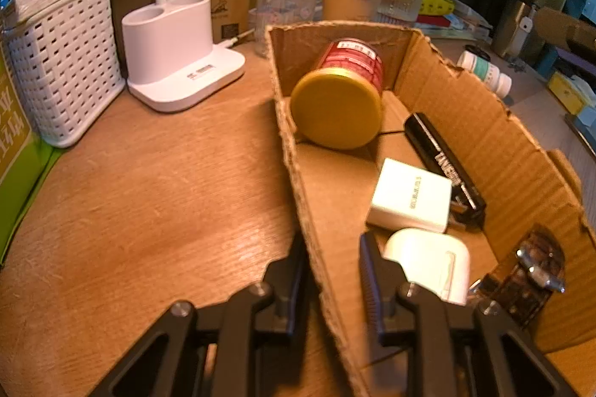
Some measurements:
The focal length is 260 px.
the can at pixel (336, 107) depth from viewpoint (centimeters): 14.9
the can at pixel (336, 107) width across (centimeters): 5.2
lens-to-white charger at pixel (410, 197) distance (centimeters): 13.0
